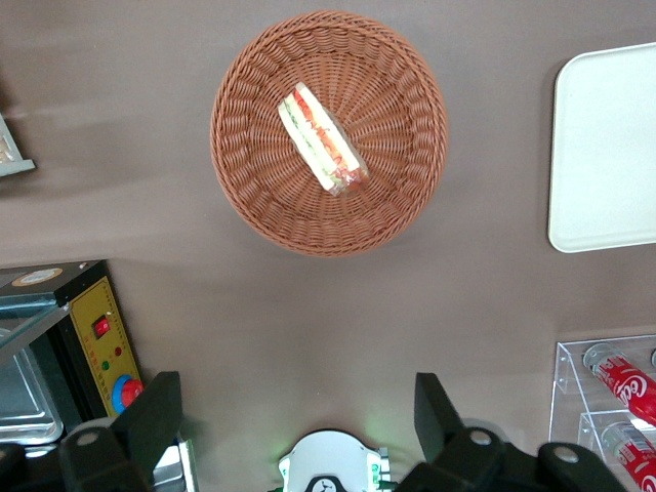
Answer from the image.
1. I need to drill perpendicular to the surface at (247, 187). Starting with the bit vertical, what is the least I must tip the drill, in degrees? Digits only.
59
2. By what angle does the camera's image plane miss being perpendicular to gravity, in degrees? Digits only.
20
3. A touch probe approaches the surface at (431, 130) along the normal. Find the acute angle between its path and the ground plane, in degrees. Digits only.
27
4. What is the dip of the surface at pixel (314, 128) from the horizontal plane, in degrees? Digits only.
43
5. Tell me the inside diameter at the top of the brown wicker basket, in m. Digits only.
0.27
